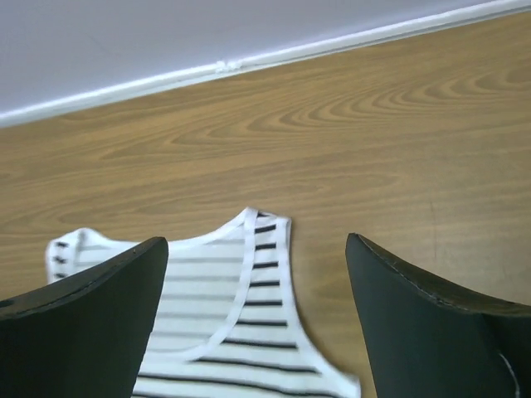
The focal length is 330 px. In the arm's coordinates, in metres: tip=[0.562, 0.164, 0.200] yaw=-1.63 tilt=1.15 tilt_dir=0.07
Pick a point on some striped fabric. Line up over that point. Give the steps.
Striped fabric: pixel (227, 337)
Where the gripper would land: (314, 265)
Gap right in the image ≈ -0.086 m
Gap up in the image ≈ -0.064 m
Image right, in the arm's axes = (cos(yaw), sin(yaw)) = (cos(-1.63), sin(-1.63)) = (-0.059, -0.998)
Image up, in the arm's axes = (-sin(yaw), cos(yaw)) = (0.998, -0.059)
Move = gap right × image right + gap up × image up = -0.086 × (-0.059, -0.998) + (-0.064) × (0.998, -0.059) = (-0.059, 0.090) m
Goal = tip + move = (0.562, 0.164) + (-0.059, 0.090) = (0.503, 0.254) m
Length of the move = √((-0.059)² + 0.090²) = 0.108 m
Lined up to begin with (within 0.02 m)? 0.108 ≥ 0.02, so no
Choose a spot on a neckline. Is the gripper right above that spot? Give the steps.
Neckline: pixel (246, 217)
Where the gripper would land: (314, 265)
Gap right in the image ≈ -0.065 m
Gap up in the image ≈ 0.048 m
Image right, in the arm's axes = (cos(yaw), sin(yaw)) = (cos(-1.63), sin(-1.63)) = (-0.059, -0.998)
Image up, in the arm's axes = (-sin(yaw), cos(yaw)) = (0.998, -0.059)
Move = gap right × image right + gap up × image up = -0.065 × (-0.059, -0.998) + 0.048 × (0.998, -0.059) = (0.052, 0.062) m
Goal = tip + move = (0.562, 0.164) + (0.052, 0.062) = (0.614, 0.226) m
Length of the move = √(0.052² + 0.062²) = 0.081 m
Lined up (within 0.02 m)? 0.081 ≥ 0.02, so no
